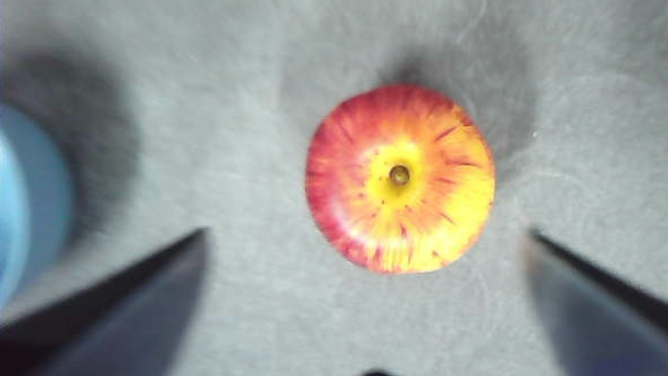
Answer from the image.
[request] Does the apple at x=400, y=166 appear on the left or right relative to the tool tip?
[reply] My answer: right.
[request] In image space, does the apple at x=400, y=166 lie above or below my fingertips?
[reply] The apple at x=400, y=166 appears above the fingertips in the camera image.
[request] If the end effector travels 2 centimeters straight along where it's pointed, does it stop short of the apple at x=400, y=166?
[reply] yes
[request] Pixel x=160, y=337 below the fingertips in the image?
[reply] Yes.
